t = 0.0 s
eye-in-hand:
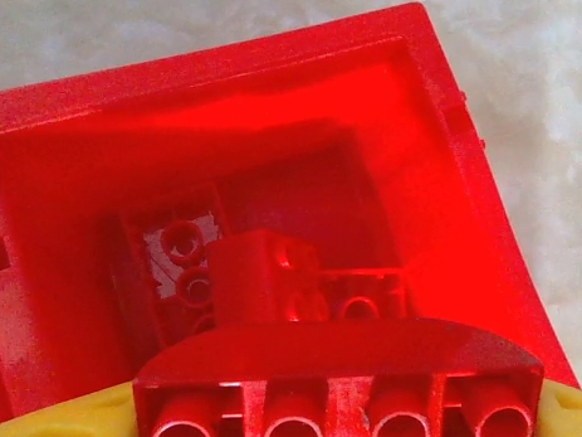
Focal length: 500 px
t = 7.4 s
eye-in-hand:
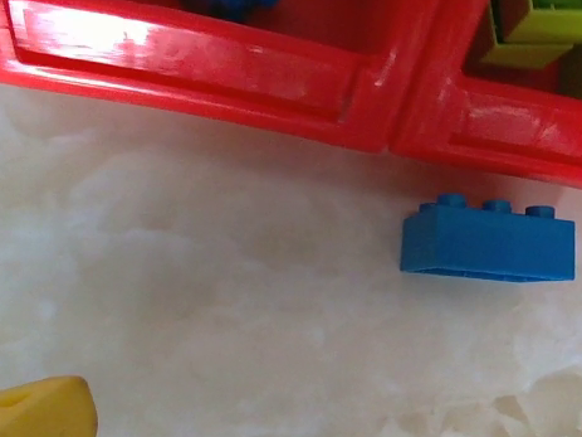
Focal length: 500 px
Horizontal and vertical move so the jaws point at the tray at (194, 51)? 39 mm left / 56 mm up
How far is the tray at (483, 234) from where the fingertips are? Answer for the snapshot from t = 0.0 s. 57 mm
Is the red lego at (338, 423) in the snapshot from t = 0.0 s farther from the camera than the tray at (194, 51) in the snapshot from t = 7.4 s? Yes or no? no
